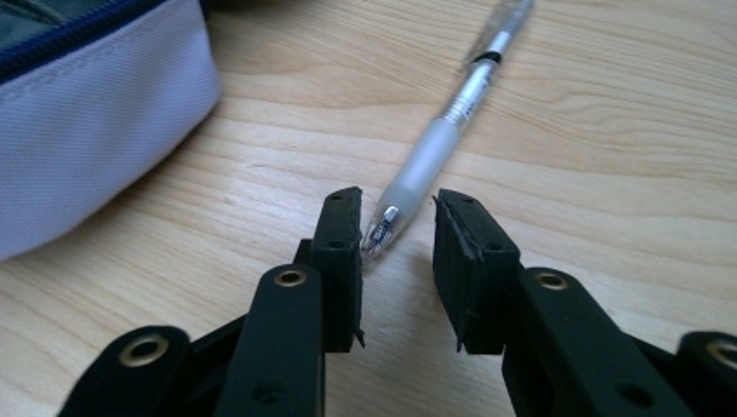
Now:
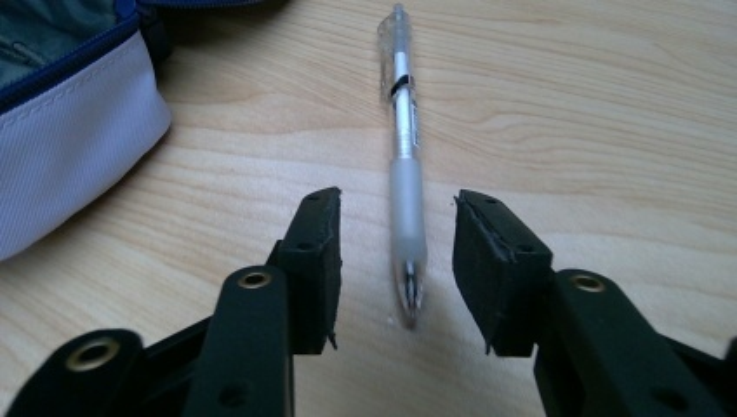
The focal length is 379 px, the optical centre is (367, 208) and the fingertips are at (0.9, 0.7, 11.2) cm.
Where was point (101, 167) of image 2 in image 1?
[148, 141]
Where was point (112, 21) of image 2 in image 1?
out of view
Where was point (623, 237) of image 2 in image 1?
[720, 221]
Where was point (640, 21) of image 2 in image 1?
[693, 8]
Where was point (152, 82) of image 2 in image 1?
[205, 43]
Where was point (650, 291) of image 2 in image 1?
out of view
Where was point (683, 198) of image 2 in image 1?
out of view
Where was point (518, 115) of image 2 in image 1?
[592, 96]
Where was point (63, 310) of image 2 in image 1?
[111, 304]
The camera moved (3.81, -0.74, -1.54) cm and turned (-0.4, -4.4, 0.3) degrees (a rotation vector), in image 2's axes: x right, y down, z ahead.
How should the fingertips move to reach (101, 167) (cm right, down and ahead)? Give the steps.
Same point in image 1: (148, 141)
Lens distortion: small
Corrected for the turn = (148, 141) rotated by (0.4, 4.4, -0.3) degrees = (185, 142)
Shift in x = 185 - 101 = 84 px
Pixels from centre = 185 - 367 = -182 px
Depth = (focal length * move right - pixels from centre * move ahead) / shift = (379 * 3.81 - (-182) * (-1.54)) / 84 = (1443.99 - 280.28) / 84 = 1163.71 / 84 = 13.9 cm
Right of the camera = (x - centre x) * depth / focal length = (101 - 367) * 13.9 / 379 = -9.8 cm
Down from the camera = (y - centre y) * depth / focal length = (167 - 208) * 13.9 / 379 = -1.5 cm
Offset = (right, down, depth) - fingertips = (-9.8, -1.5, 13.9) - (0.9, 0.7, 11.2) = (-10.7, -2.2, 2.7) cm
Between the fingers? no
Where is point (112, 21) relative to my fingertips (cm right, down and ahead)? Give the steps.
Same point in image 1: out of view, so can't triangulate
Estimated depth ≈ 15.1 cm
Right of the camera = (x - centre x) * depth / focal length = (112 - 367) * 15.1 / 379 = -10.2 cm
Down from the camera = (y - centre y) * depth / focal length = (21 - 208) * 15.1 / 379 = -7.5 cm
Offset = (right, down, depth) - fingertips = (-10.2, -7.5, 15.1) - (0.9, 0.7, 11.2) = (-11.1, -8.2, 3.9) cm
Between the fingers? no
